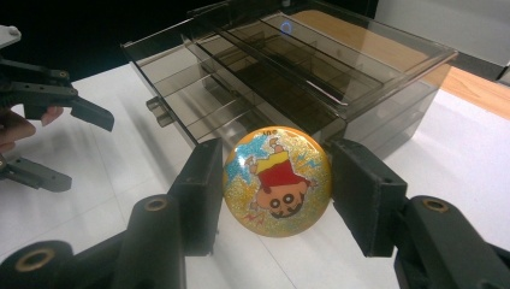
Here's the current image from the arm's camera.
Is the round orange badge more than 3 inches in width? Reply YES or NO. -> NO
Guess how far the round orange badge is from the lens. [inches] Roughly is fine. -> Looks like 3 inches.
